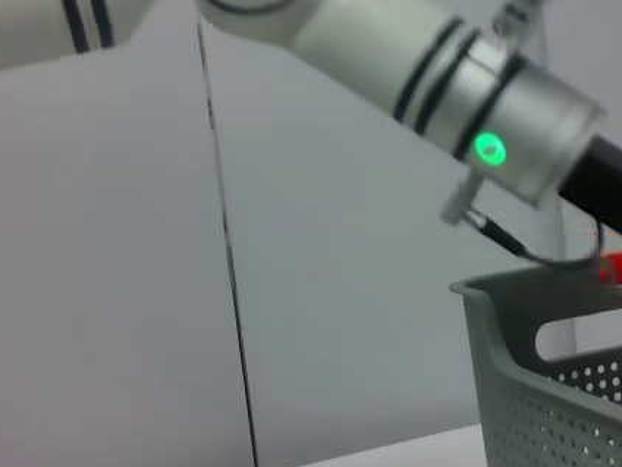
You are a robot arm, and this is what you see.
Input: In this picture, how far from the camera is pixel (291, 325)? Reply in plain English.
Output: The distance from the camera to pixel (291, 325) is 90.0 cm.
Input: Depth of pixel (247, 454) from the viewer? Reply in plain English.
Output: The depth of pixel (247, 454) is 90.6 cm.
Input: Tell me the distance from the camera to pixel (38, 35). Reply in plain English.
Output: Pixel (38, 35) sits 48.5 cm from the camera.
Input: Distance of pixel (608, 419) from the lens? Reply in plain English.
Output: Looking through the camera, pixel (608, 419) is about 37.4 cm away.
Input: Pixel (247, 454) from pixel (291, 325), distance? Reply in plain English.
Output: The distance from pixel (247, 454) to pixel (291, 325) is 13.6 cm.
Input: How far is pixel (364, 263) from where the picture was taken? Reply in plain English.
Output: The camera depth at pixel (364, 263) is 90.8 cm.
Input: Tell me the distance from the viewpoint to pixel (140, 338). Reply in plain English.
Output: Pixel (140, 338) is at a depth of 86.7 cm.
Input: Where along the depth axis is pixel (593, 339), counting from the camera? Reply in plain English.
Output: In camera coordinates, pixel (593, 339) has a depth of 91.2 cm.
